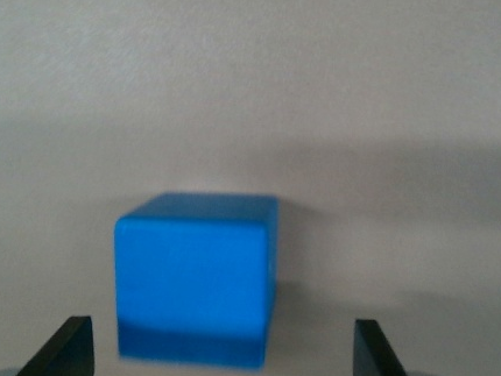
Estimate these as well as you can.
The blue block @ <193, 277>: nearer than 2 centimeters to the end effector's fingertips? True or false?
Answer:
false
